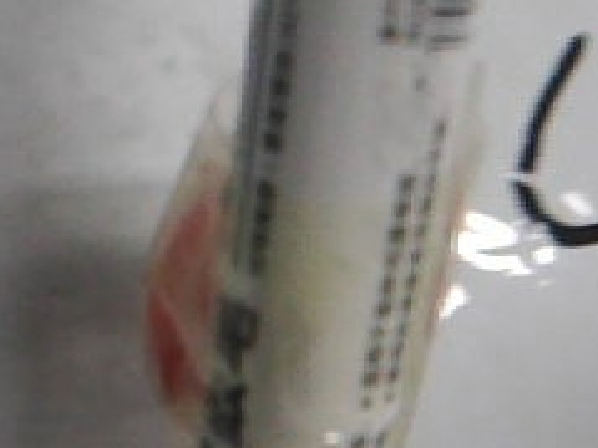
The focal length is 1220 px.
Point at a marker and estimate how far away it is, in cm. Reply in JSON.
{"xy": [352, 138], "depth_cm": 8.5}
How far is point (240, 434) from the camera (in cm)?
9.7
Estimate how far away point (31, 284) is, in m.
0.13
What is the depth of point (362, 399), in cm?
9.5
